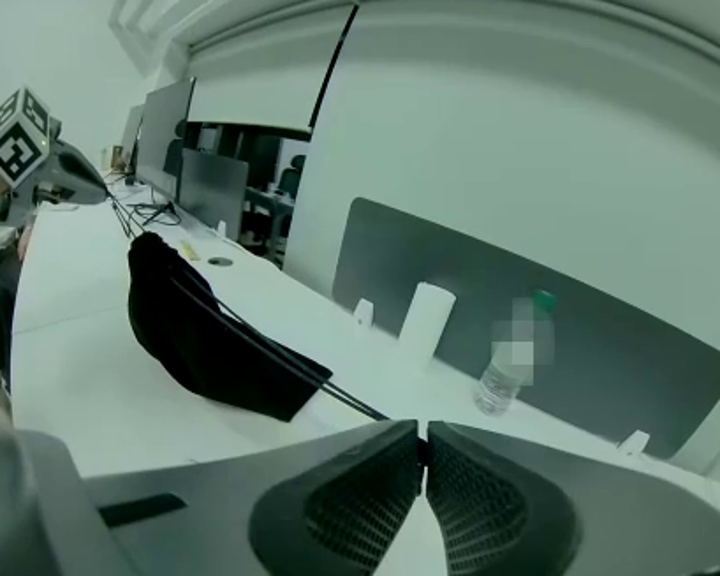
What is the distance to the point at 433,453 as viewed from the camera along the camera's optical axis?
94 mm

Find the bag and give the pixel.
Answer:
(201,330)

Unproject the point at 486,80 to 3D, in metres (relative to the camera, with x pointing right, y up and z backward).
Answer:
(0.302, 0.560, -0.549)

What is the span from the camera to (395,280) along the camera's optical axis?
0.507 metres

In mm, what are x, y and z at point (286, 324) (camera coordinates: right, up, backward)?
(-141, -69, -515)

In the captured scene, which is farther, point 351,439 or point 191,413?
point 191,413

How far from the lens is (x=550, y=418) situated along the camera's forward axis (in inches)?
14.49

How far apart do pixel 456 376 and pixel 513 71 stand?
76.3 cm

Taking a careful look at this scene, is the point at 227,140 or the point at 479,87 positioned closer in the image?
the point at 479,87

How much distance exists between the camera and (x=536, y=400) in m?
0.386

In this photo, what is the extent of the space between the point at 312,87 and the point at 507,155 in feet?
2.617

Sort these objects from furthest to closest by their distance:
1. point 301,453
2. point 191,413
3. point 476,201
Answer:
point 476,201 > point 191,413 > point 301,453

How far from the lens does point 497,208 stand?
594 mm

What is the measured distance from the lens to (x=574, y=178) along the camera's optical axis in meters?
0.467

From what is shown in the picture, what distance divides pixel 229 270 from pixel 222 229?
0.254m

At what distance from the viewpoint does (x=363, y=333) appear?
540 mm

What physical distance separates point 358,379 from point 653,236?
0.712m

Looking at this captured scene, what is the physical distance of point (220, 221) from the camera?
33.71 inches
